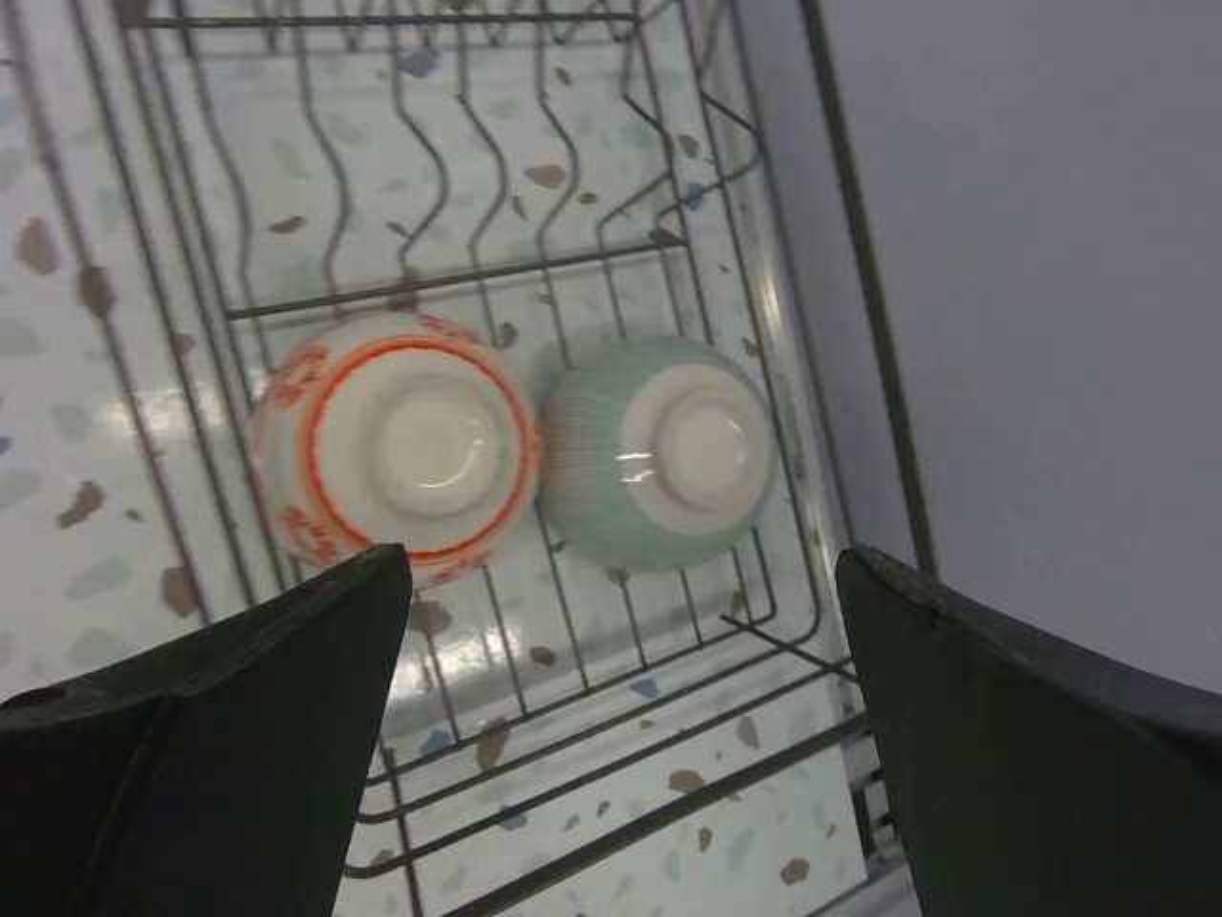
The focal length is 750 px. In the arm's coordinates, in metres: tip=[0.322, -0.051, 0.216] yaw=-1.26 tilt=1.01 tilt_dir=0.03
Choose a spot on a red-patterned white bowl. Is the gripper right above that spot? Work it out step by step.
Red-patterned white bowl: at (392, 434)
Going straight down, the gripper lands at: (472, 545)
Gap right in the picture ≈ -0.031 m
Gap up in the picture ≈ 0.036 m
Picture right, in the arm's axes = (cos(yaw), sin(yaw)) = (cos(-1.26), sin(-1.26)) = (0.306, -0.952)
Picture up, in the arm's axes = (-sin(yaw), cos(yaw)) = (0.952, 0.306)
Move = gap right × picture right + gap up × picture up = -0.031 × (0.306, -0.952) + 0.036 × (0.952, 0.306) = (0.025, 0.041) m
Target = tip + move = (0.322, -0.051) + (0.025, 0.041) = (0.347, -0.010) m
Distance to move = √(0.025² + 0.041²) = 0.048 m
Lined up (within 0.02 m)? 0.048 ≥ 0.02, so no
